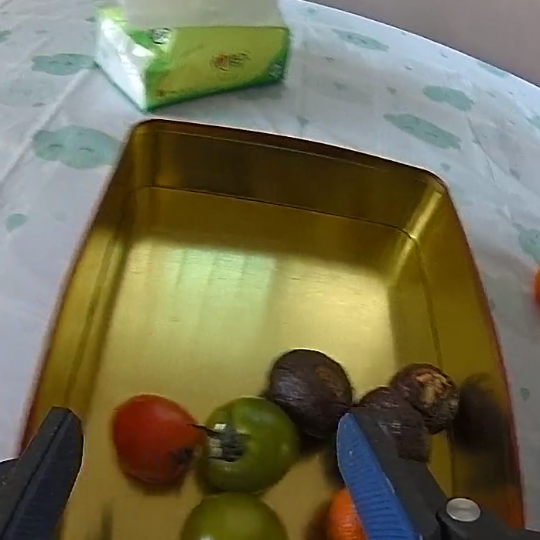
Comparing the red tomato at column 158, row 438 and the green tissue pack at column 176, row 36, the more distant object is the green tissue pack.
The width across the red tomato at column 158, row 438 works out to 0.033 metres.
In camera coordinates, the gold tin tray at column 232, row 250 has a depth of 0.254 metres.
